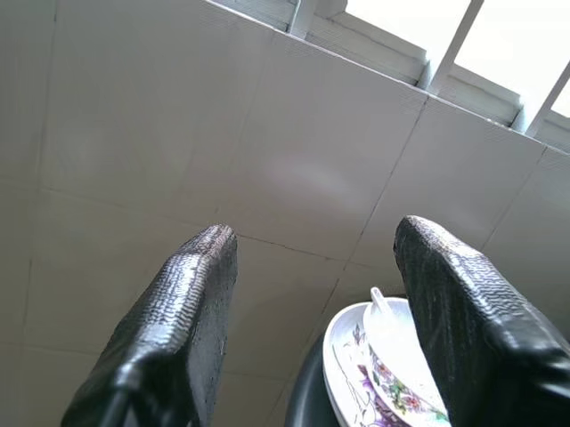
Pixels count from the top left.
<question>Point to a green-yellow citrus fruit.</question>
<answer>I can't spot any green-yellow citrus fruit.</answer>
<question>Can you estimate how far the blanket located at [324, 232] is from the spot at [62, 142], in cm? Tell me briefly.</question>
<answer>I'd need a view that shows the blanket, and this one doesn't.</answer>
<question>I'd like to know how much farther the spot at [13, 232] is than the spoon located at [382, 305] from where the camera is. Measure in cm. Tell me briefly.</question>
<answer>By about 6.4 cm.</answer>
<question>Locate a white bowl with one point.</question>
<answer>[401, 351]</answer>
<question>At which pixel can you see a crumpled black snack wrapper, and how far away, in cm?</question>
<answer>I don't see a crumpled black snack wrapper.</answer>
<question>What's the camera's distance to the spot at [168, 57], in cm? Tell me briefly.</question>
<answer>About 36.0 cm.</answer>
